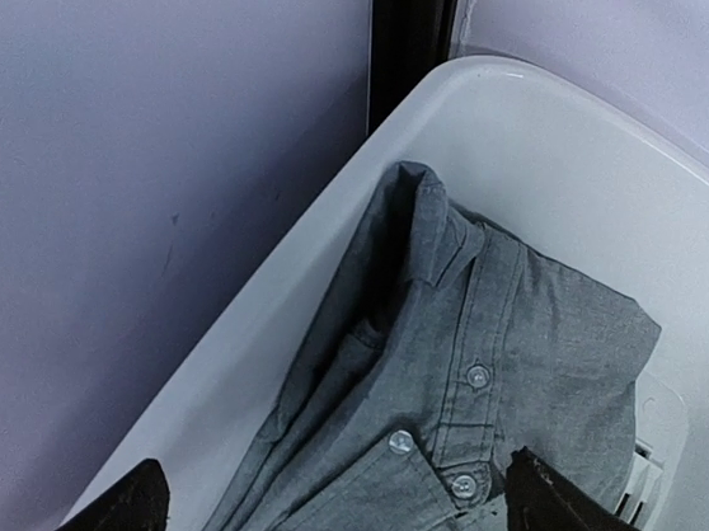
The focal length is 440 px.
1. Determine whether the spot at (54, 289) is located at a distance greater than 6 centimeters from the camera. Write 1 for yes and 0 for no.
1
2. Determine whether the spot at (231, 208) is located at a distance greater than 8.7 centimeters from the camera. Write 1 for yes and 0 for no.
1
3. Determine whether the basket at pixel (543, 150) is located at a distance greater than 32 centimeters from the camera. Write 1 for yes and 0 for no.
0
